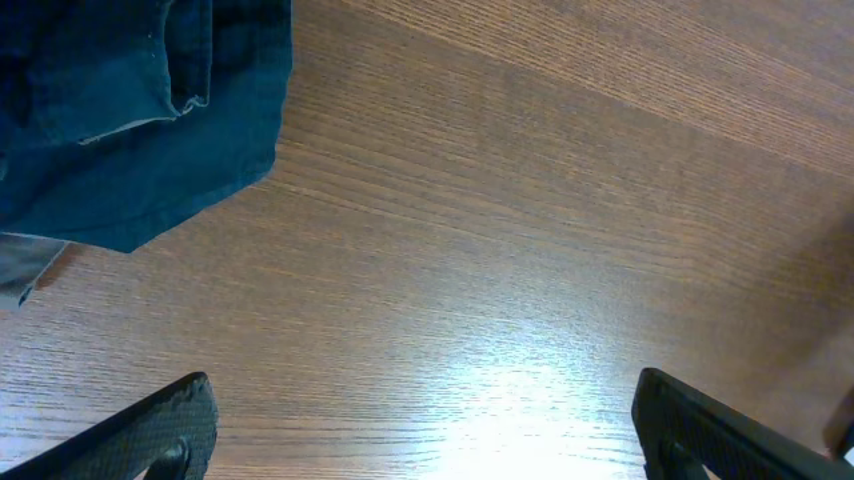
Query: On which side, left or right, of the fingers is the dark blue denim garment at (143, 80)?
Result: left
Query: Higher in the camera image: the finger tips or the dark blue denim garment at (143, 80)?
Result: the dark blue denim garment at (143, 80)
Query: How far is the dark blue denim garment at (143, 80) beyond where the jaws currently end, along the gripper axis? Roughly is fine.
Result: approximately 5cm
